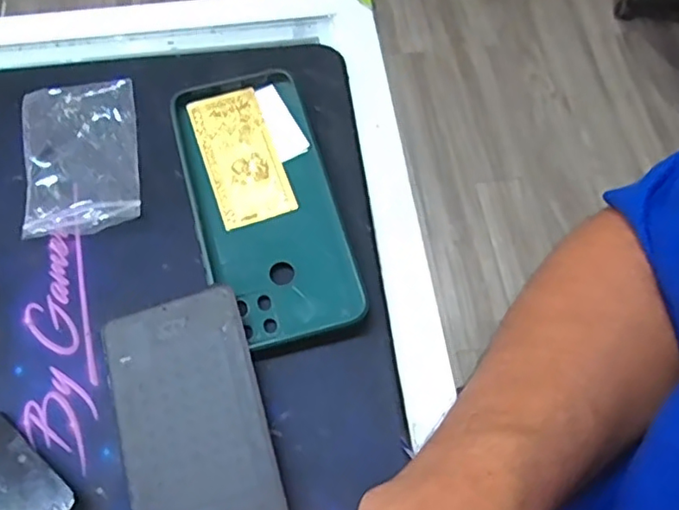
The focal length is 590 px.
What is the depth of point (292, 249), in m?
0.326
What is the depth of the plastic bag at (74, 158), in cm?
35.3
